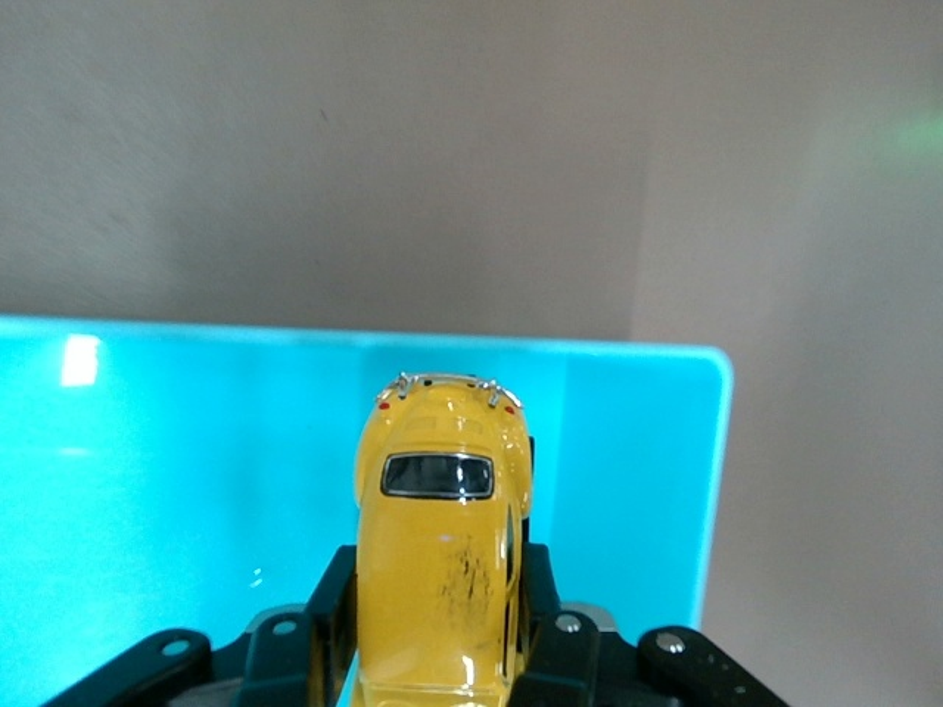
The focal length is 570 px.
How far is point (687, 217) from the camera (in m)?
0.33
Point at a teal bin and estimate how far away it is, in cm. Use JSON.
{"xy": [179, 457], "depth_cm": 22.7}
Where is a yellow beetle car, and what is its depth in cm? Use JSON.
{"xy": [444, 482], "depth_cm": 12.7}
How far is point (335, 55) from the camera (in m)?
0.24
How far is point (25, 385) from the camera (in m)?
0.20
